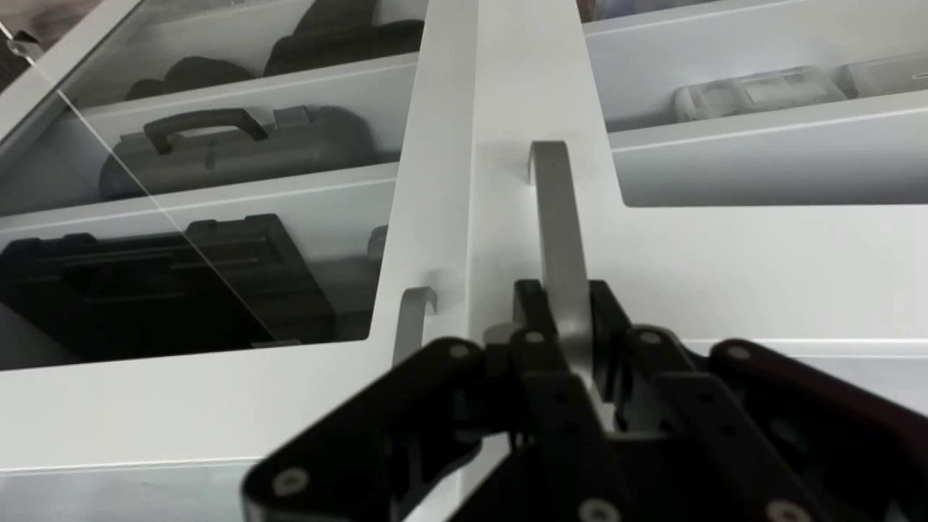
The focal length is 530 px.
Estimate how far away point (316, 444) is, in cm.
9.0
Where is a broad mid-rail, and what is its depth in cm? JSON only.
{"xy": [790, 275], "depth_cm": 19.4}
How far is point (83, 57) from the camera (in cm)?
71.0
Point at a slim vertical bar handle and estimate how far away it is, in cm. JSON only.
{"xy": [560, 224], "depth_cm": 17.5}
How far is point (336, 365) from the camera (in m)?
0.29
